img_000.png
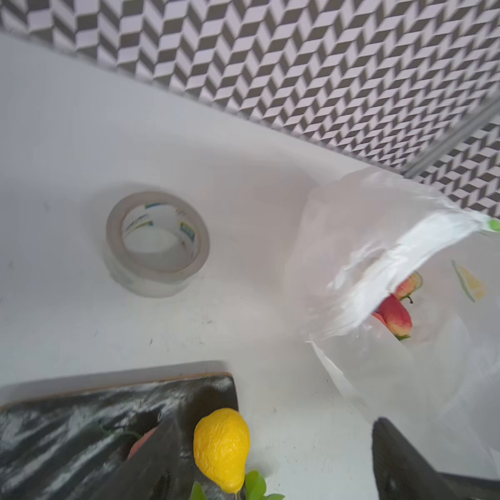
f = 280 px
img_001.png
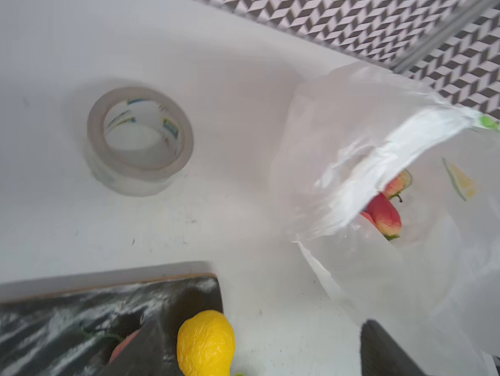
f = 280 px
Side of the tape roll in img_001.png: left.
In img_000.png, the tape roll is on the left.
